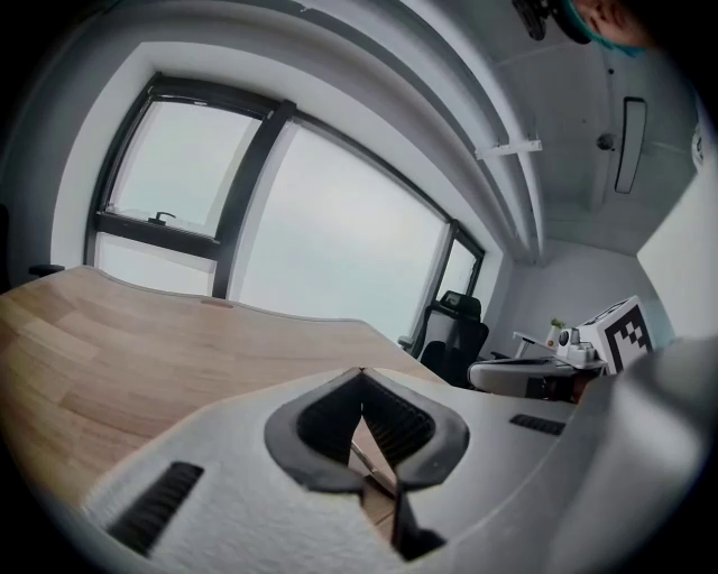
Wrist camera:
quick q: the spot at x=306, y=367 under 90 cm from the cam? yes
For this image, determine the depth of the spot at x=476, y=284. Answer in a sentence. It's about 203.6 cm away.
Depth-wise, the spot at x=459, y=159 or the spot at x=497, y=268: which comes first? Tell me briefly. Should be the spot at x=459, y=159.
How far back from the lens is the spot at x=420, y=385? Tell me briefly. Roughly 7.7 cm.
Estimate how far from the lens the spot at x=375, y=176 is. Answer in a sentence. The camera is 108.0 cm from the spot at x=375, y=176.
